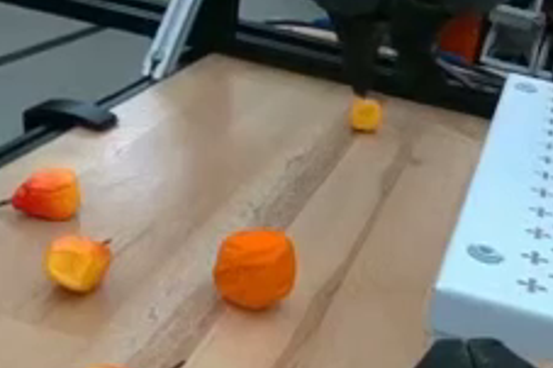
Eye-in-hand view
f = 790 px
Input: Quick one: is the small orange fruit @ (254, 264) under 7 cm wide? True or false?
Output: true
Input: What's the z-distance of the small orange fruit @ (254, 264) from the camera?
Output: roughly 39.1 cm
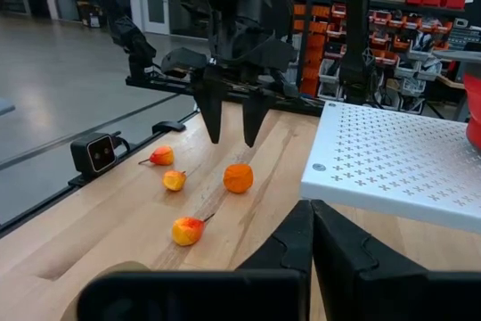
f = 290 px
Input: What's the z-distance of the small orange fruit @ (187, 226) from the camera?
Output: roughly 30.3 cm
